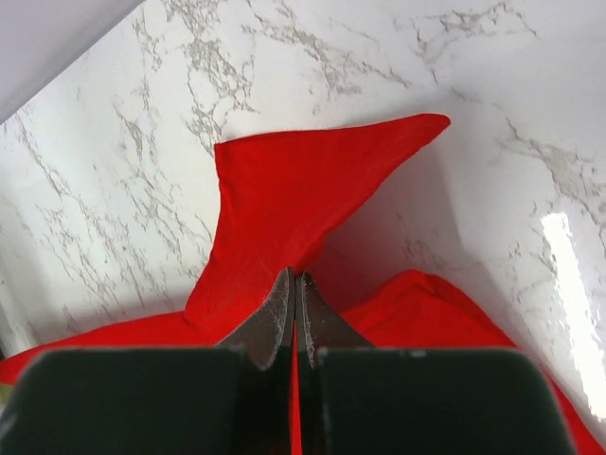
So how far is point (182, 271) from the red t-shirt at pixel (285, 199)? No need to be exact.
roughly 0.13 m
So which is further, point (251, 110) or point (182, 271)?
point (182, 271)
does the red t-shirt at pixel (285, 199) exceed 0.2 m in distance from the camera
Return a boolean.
true
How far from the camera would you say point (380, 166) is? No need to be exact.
roughly 0.22 m
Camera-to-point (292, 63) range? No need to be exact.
roughly 0.23 m
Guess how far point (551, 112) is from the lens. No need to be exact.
roughly 0.17 m
